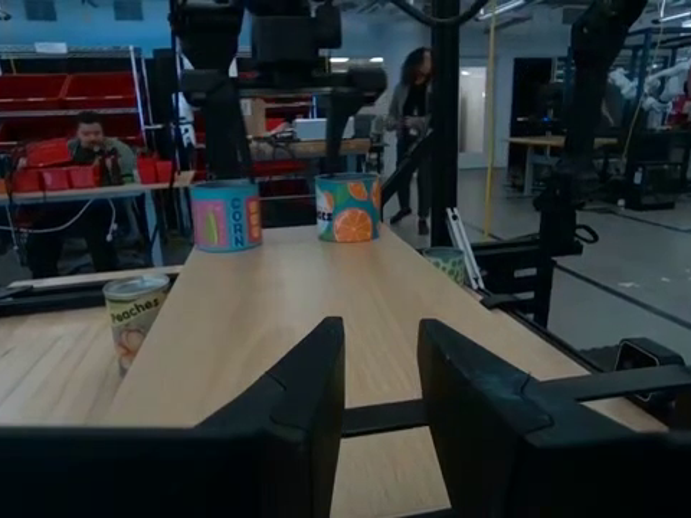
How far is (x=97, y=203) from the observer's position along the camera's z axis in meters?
3.027

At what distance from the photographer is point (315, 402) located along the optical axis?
6.5cm

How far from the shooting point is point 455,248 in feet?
2.618

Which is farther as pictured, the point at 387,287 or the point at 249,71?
the point at 249,71

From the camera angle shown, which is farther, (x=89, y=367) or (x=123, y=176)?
(x=123, y=176)

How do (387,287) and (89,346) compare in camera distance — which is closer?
(387,287)

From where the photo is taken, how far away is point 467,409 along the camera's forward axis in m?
0.076

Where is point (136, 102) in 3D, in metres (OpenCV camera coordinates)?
(-1.637, -1.220, 3.639)

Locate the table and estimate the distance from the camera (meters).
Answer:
[272,324], 0.270 meters

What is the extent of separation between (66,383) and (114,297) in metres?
0.119

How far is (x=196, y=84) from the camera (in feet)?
1.326

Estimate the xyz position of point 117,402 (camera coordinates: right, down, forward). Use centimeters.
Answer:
(-9.8, 6.2, 19.9)

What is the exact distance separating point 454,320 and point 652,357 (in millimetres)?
252

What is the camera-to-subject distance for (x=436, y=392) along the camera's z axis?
91 millimetres

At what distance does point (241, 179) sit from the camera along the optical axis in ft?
1.484

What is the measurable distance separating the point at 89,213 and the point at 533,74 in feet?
16.116

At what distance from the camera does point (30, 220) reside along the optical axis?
2936 millimetres

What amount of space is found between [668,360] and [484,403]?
0.423 meters
